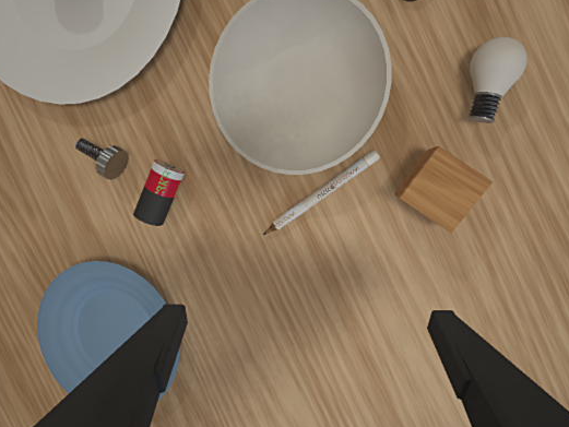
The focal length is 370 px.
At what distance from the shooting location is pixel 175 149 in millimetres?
320

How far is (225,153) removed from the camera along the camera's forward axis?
1.021ft

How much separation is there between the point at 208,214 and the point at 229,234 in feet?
0.084

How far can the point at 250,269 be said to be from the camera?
31.8 centimetres

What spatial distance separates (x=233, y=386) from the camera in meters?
0.333

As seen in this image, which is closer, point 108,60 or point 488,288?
point 488,288

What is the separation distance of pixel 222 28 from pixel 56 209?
226 mm

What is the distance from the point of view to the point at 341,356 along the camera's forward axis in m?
0.310

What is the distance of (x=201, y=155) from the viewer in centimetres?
31.6

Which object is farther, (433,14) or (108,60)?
(108,60)

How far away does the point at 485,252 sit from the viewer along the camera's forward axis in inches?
10.94

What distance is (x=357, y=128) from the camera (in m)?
0.269

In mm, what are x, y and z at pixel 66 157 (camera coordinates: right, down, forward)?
(-202, -51, 343)

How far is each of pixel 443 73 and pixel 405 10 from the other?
54mm

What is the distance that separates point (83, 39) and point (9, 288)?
0.254 m

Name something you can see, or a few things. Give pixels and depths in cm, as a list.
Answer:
- battery (158, 192): 30.0 cm
- bolt (106, 158): 30.4 cm
- block (442, 188): 24.1 cm
- pen (323, 191): 28.9 cm
- plate (92, 318): 35.2 cm
- bulb (495, 74): 23.8 cm

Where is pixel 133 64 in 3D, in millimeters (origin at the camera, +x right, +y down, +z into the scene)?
(-122, -120, 302)
